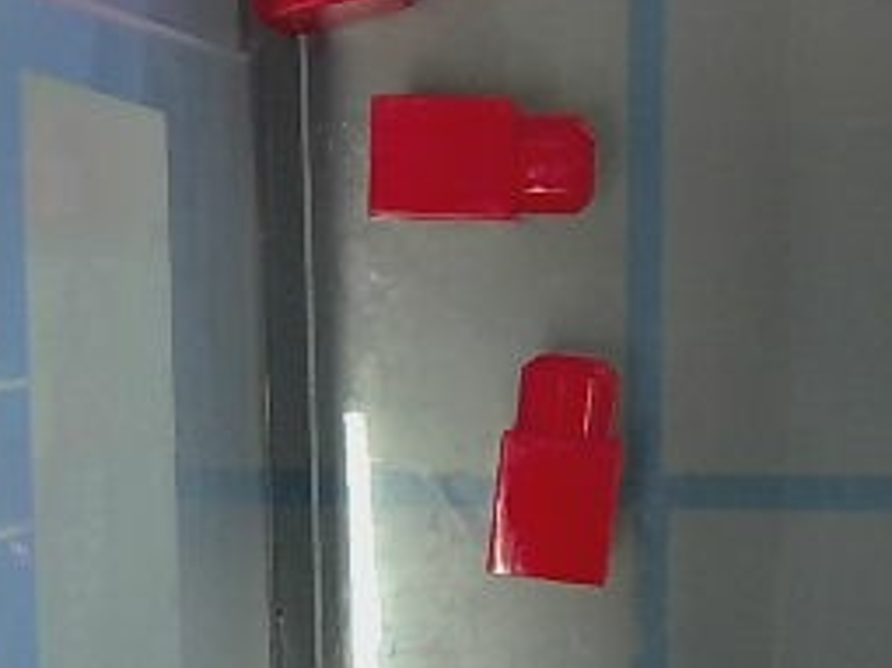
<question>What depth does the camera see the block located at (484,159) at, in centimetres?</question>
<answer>41.0 cm</answer>
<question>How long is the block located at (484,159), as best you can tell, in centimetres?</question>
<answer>5.7 cm</answer>
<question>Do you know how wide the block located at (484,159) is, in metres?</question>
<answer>0.032 m</answer>
